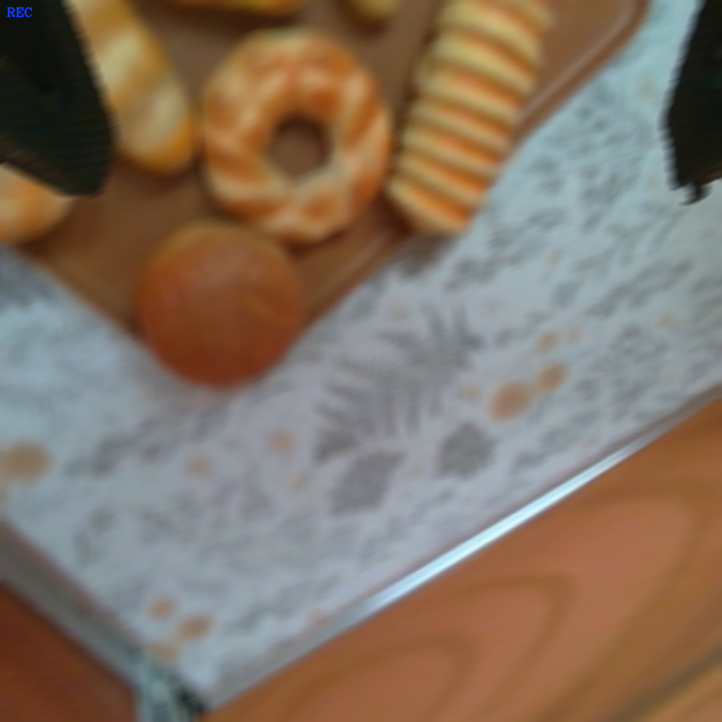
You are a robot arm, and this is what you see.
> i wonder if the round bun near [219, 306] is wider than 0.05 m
Yes.
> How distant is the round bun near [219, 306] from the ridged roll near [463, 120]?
0.162 m.
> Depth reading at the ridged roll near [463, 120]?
0.315 m.
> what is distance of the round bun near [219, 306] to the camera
0.309 m.
